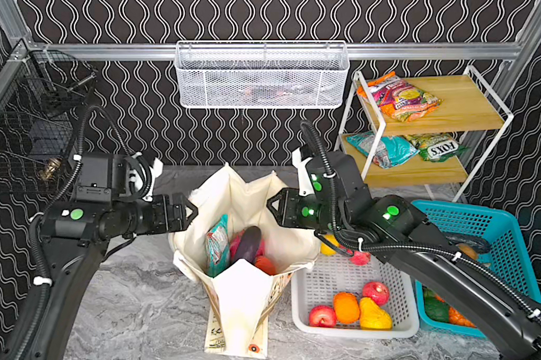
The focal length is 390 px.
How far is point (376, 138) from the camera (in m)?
0.848
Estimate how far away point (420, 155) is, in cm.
101.4
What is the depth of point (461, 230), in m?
1.034
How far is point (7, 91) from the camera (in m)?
0.831
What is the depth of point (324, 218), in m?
0.566
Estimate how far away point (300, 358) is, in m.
0.867
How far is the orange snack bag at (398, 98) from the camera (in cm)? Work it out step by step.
Edges: (369, 82), (428, 114)
True span: about 14.9 cm
Apparent span = sqrt((428 - 369)^2 + (114 - 82)^2) = 67 px
Distance from the camera = focal length * true span / apparent span = 390 * 14.9 / 67 = 86.7 cm
